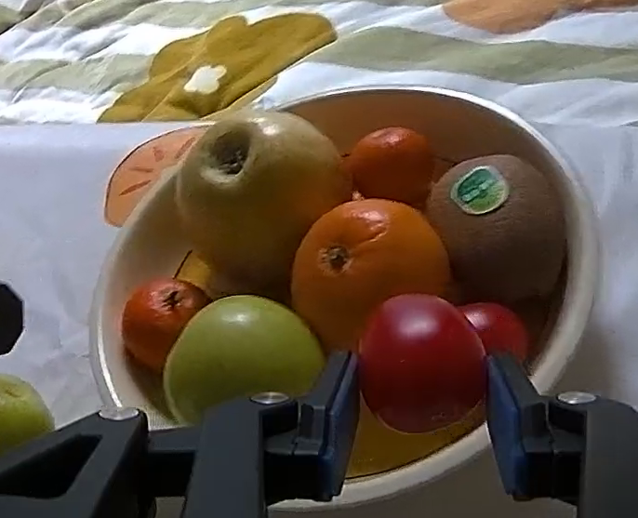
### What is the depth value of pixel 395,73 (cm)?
It's about 69.1 cm away.

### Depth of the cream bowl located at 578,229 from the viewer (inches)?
The depth is 9.3 in.

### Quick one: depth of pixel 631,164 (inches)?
It's about 11.6 in away.

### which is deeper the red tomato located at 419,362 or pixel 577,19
Pixel 577,19 is the more distant one.

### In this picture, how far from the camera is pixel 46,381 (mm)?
Maybe 311 mm.

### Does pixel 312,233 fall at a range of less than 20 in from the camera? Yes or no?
yes

